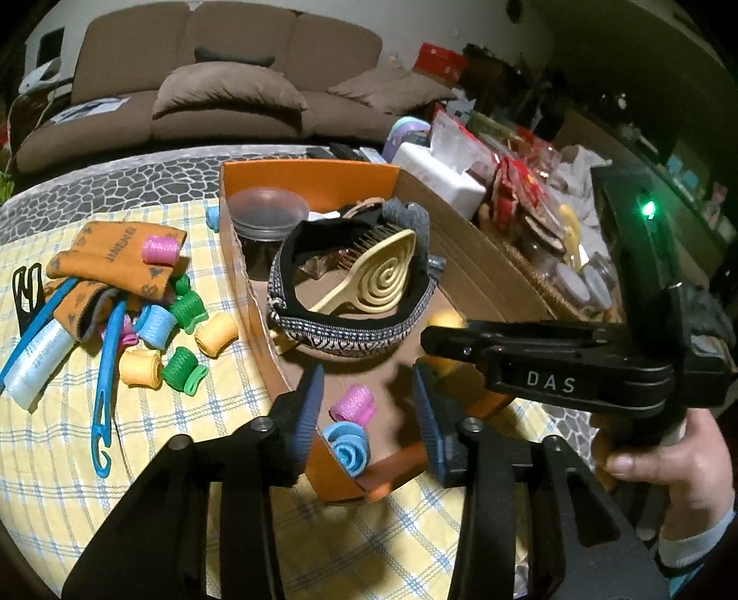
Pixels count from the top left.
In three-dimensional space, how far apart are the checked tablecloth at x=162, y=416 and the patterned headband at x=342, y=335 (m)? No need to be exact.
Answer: Around 0.15 m.
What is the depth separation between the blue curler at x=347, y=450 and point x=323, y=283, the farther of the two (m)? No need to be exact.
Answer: Around 0.14 m.
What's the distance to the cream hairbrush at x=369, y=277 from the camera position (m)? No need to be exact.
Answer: Around 0.26 m.
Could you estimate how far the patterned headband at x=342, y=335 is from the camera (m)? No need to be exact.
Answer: Around 0.19 m.
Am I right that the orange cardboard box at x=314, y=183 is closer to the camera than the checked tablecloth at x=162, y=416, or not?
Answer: Nope.
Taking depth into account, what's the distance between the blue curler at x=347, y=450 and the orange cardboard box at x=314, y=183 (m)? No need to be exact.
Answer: Around 0.28 m.
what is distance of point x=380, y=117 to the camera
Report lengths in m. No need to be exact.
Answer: Around 1.12 m.
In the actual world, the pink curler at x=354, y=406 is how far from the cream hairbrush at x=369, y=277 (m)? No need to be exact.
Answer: Around 0.12 m.
